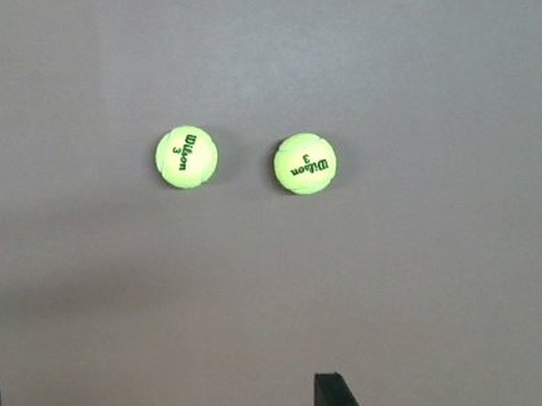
(1) how far left right up down to get on the tennis ball at (185, 150)
Use metres. Reply in plain English.
Solution: Getting the TCP in line with the tennis ball at (185, 150) takes 0.006 metres right and 0.055 metres up.
(2) Along the line the hand is pointing, how far ahead of the fingertips does the tennis ball at (185, 150) lie? Use metres. Reply in plain English.
Solution: Along the gripper's pointing direction, the tennis ball at (185, 150) lies ahead of the fingertips by 0.413 metres.
